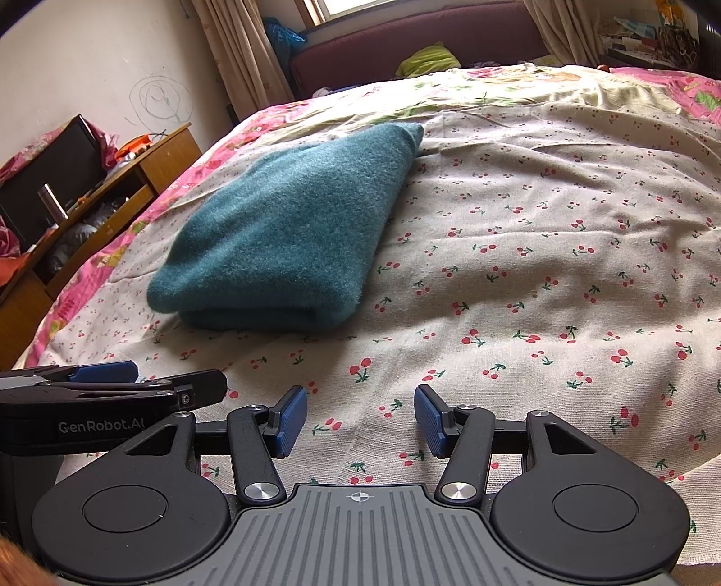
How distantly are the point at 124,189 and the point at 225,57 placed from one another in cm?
135.6

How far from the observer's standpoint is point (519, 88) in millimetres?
546

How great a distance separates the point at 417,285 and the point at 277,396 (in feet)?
0.410

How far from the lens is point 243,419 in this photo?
0.281 ft

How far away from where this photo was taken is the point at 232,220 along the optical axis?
0.289 meters

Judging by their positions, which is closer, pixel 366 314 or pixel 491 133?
pixel 366 314

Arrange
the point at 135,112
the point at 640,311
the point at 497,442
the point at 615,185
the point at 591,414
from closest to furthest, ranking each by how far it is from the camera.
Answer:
1. the point at 497,442
2. the point at 591,414
3. the point at 640,311
4. the point at 615,185
5. the point at 135,112

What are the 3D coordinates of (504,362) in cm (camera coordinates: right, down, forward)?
(7.8, 2.7, 17.1)

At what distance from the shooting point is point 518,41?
1279mm

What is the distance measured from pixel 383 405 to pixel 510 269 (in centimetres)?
13.1

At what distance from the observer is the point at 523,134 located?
377mm

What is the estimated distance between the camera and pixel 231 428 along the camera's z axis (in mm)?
81

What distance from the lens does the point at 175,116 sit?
1666 millimetres

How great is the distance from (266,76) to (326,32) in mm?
513

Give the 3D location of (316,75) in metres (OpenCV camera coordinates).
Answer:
(-0.302, -1.563, 1.822)

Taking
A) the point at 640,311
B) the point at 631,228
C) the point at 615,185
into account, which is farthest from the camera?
the point at 615,185

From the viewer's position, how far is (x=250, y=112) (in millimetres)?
1966

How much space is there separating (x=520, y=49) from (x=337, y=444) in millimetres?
2129

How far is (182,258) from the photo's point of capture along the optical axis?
29.3 centimetres

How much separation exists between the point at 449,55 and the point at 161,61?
1.792 metres

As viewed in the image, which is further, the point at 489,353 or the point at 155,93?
the point at 155,93

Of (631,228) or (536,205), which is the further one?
(536,205)

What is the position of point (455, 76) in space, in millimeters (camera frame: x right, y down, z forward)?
(278, -697, 794)
